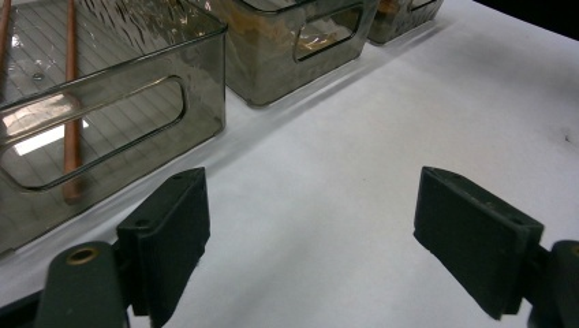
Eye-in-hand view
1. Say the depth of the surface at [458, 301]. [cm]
15.9 centimeters
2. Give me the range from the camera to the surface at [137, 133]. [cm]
19.7 centimeters
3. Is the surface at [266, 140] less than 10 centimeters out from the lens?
no
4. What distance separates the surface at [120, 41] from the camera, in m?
0.262 meters
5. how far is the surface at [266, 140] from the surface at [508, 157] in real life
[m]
0.198 meters
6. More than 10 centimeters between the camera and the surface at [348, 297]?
yes
